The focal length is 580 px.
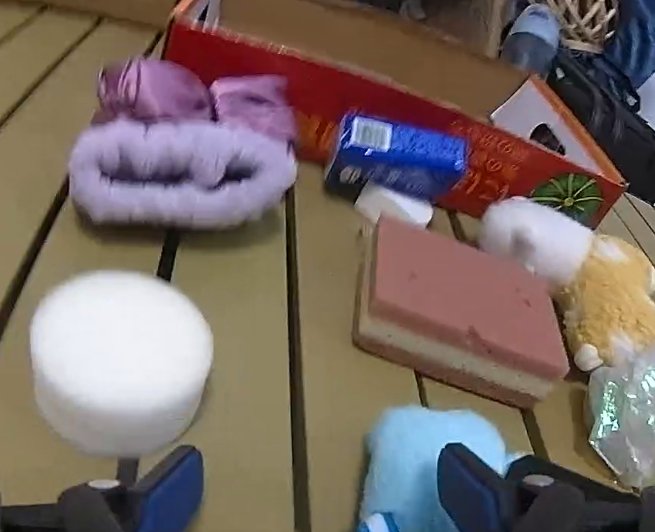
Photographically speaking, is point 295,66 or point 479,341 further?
point 295,66

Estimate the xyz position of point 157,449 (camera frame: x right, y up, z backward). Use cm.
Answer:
(-5.6, -5.9, -17.7)

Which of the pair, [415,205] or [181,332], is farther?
[415,205]

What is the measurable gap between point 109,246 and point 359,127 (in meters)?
0.149

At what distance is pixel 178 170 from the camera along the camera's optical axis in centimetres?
24.0

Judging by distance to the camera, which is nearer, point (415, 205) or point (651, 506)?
point (651, 506)

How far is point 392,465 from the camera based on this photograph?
174 mm

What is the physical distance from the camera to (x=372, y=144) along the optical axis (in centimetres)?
31.1

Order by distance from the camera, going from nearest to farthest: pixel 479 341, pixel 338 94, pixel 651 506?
pixel 651 506, pixel 479 341, pixel 338 94

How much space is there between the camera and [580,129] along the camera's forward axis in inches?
17.76

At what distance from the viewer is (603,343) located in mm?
278

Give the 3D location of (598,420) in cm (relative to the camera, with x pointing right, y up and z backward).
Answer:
(12.8, -7.0, -24.2)

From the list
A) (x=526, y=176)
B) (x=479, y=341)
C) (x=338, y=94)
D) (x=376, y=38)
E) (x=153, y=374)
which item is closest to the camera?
(x=153, y=374)

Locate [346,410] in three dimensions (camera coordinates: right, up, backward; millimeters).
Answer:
(8, -57, -225)

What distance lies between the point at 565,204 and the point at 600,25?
2.301 ft

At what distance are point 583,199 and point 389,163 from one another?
0.533ft

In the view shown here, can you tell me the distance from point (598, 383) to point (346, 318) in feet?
0.425

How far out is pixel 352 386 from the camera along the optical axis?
236mm

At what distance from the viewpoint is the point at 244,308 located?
0.816 feet

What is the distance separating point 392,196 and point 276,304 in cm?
11.1

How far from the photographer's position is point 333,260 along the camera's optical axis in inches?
11.80

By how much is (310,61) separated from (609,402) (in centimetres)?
24.5

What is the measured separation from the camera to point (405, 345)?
247 millimetres
